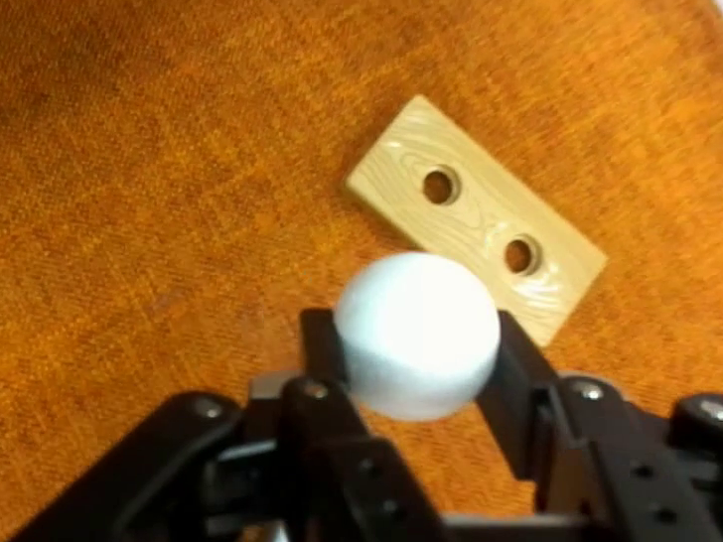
Can you tell if pixel [308, 1] is closer to the camera than pixel [32, 491]? Return a boolean. False
Judging by depth only, is pixel [20, 259] nearer to the viewer than pixel [549, 436]? Return a boolean. False
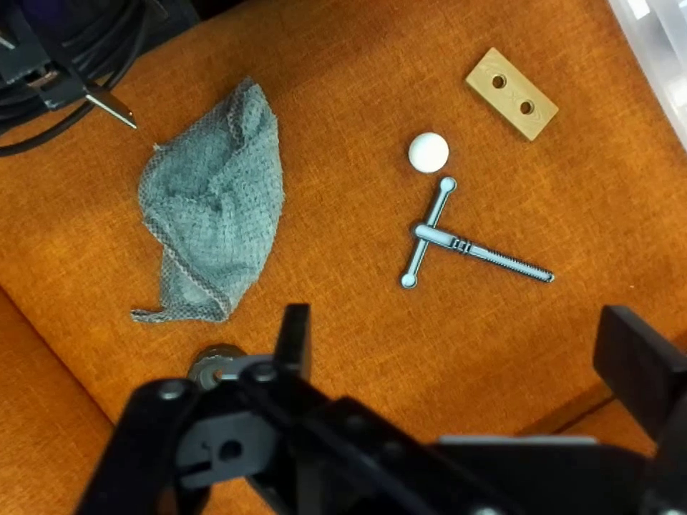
Judging by depth only, is pixel [324, 417] nearer to the viewer than the grey cloth at pixel [216, 208]? Return a boolean. True
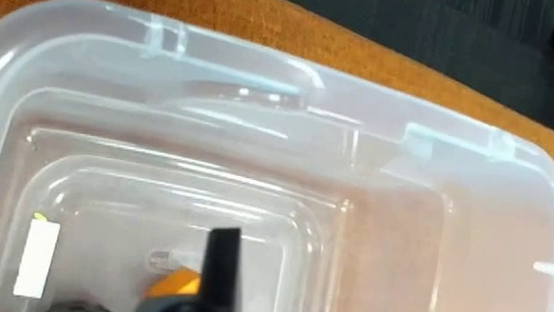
Judging by depth only, is pixel [270, 174] nearer to the viewer than pixel [405, 65]? Return a boolean. True
